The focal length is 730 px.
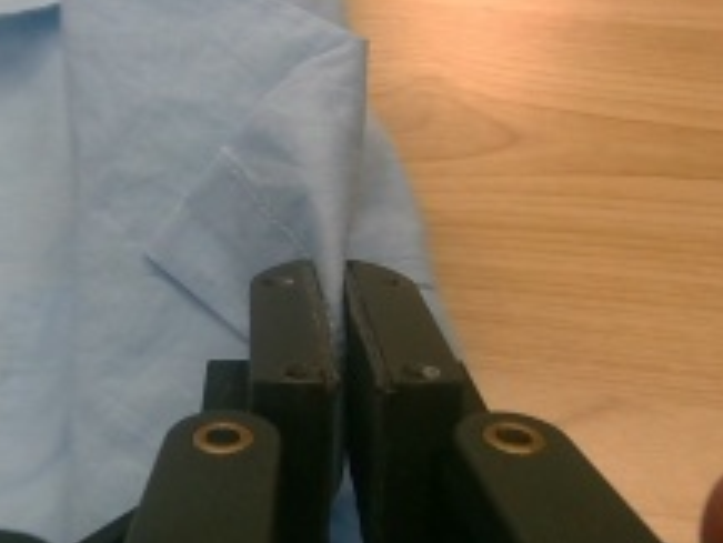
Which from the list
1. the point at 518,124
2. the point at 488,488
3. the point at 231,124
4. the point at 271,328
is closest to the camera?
the point at 488,488

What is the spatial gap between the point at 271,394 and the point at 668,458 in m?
0.094

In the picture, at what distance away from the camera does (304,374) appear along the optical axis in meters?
0.077

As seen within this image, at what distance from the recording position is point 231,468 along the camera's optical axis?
0.213ft

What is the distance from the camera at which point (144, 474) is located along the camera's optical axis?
0.095 metres

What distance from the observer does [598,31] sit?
0.190 metres

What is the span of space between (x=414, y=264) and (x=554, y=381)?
3.9 cm

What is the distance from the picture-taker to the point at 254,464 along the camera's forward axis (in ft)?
0.215

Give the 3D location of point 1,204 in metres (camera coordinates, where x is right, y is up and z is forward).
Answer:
(-0.072, 0.013, 0.137)

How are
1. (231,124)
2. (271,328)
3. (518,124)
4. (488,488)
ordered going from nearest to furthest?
(488,488) → (271,328) → (231,124) → (518,124)

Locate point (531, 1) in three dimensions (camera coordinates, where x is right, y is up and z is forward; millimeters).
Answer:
(43, 70, 194)

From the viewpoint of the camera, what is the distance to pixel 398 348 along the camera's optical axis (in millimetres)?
82

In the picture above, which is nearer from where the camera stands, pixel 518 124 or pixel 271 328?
pixel 271 328

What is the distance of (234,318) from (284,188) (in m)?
0.024

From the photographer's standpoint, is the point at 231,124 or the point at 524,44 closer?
the point at 231,124

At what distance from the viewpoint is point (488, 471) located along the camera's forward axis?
0.067 metres

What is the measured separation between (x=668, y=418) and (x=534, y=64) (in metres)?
0.089

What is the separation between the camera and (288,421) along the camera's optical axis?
0.246 feet

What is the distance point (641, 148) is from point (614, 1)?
0.047m

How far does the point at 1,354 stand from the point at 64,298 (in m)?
0.015

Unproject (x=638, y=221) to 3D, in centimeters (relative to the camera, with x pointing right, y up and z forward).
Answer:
(5.8, 1.1, 16.4)

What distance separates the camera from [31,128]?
0.499ft

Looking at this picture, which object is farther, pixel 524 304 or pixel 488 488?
pixel 524 304
